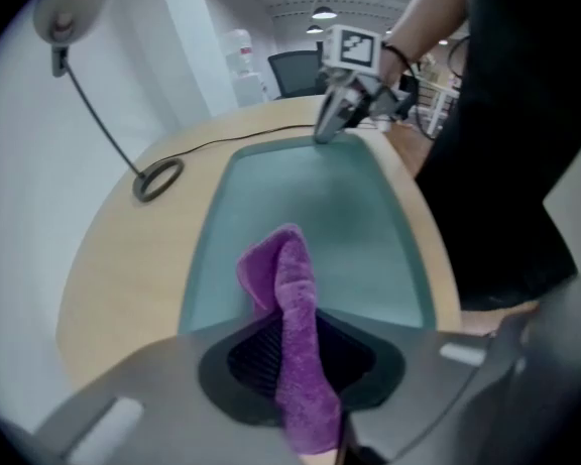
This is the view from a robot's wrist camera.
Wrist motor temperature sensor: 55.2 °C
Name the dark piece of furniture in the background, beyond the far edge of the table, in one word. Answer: Chair
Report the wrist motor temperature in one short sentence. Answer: The wrist motor temperature is 55.2 °C.
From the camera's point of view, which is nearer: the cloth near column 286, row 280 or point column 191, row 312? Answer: the cloth near column 286, row 280
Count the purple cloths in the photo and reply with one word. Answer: One
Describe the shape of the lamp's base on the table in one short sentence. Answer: The lamp's base is shaped like a round ring.
